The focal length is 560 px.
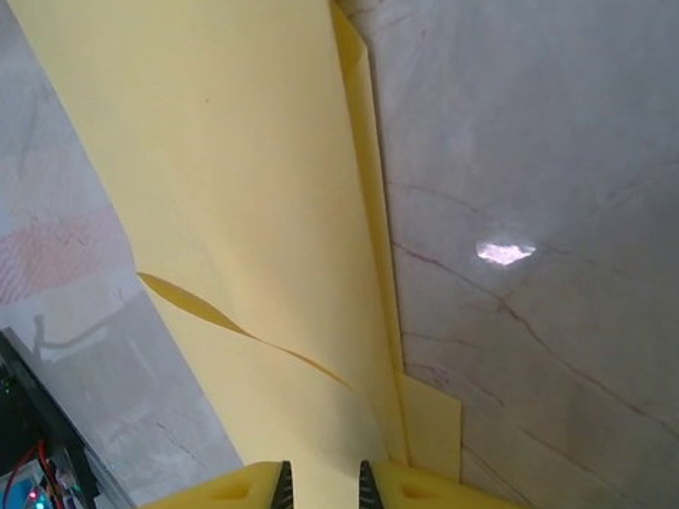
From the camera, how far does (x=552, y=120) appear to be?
5.2 centimetres

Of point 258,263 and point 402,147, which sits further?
point 258,263

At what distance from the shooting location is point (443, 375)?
0.075 metres

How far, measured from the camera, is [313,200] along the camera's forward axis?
76 mm

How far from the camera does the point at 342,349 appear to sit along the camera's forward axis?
84mm

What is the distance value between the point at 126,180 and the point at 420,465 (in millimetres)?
89

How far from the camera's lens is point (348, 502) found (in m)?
0.101

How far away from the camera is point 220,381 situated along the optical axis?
12.8cm

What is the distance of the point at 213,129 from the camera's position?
89 mm

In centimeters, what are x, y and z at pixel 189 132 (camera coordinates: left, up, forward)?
(2.5, 2.1, 9.4)

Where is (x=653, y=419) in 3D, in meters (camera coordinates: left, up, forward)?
(-0.030, -0.016, 0.055)

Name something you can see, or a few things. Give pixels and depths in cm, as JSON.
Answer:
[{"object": "sheet", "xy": [225, 147], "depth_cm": 8.8}]

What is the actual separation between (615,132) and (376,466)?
58mm

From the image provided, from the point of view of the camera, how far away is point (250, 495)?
7.5 cm

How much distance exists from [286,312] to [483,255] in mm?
39

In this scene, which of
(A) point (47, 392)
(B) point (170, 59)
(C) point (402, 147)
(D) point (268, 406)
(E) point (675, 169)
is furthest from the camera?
(A) point (47, 392)

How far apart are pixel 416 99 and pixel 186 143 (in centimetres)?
4.9

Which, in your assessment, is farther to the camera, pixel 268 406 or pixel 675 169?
pixel 268 406
